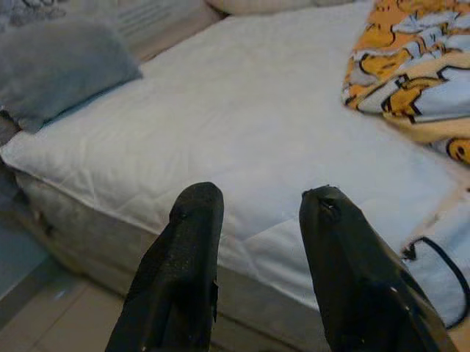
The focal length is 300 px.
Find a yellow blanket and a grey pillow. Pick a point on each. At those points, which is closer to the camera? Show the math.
Yellow blanket: at (408, 75), depth ~ 46.7 cm
Grey pillow: at (57, 62), depth ~ 81.9 cm
Comparison: 46.7 < 81.9
Closer: yellow blanket
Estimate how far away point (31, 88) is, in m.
0.786
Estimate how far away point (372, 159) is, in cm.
43.9
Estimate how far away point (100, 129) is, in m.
0.723
